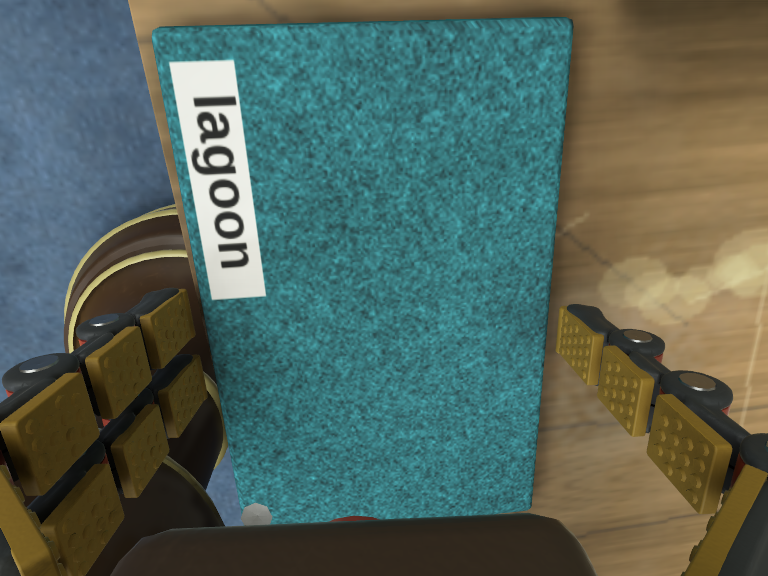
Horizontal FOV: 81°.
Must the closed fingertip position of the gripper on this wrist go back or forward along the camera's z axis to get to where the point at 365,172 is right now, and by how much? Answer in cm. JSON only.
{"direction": "back", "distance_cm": 1.8}

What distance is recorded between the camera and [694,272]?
18.5cm

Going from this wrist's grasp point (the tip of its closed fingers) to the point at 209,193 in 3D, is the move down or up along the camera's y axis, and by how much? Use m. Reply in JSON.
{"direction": "up", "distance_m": 0.048}

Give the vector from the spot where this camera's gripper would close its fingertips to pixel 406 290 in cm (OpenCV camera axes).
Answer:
(1.1, -1.7, -0.3)

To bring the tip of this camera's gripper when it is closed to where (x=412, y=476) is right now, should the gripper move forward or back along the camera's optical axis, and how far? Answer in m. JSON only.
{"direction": "forward", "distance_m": 0.026}

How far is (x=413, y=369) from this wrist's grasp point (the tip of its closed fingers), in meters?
0.022

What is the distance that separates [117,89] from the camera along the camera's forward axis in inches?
35.96

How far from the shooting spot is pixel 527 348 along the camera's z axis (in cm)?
17.8

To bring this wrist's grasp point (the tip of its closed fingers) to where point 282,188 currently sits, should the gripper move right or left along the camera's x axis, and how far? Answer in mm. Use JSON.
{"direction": "left", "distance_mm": 31}

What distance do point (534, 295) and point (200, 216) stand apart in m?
0.122

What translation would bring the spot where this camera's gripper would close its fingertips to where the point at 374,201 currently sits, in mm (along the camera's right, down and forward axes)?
(-1, -47, -15)

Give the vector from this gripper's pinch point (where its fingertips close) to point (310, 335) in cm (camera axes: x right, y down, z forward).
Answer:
(-2.5, 0.0, -0.1)

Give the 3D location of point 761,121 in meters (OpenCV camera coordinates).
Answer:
(0.139, -0.061, 0.167)

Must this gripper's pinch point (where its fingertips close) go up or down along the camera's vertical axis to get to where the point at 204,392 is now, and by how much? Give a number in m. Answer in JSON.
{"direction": "down", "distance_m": 0.022}

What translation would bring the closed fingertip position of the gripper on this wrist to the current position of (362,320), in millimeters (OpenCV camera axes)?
(-6, -6, -1)

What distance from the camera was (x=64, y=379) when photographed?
0.102 metres

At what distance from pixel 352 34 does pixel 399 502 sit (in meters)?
0.182

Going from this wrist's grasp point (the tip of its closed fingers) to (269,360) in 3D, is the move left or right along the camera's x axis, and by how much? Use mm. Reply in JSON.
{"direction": "left", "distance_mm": 40}

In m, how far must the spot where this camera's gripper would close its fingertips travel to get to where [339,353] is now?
0.016

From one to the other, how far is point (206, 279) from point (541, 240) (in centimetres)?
12.0
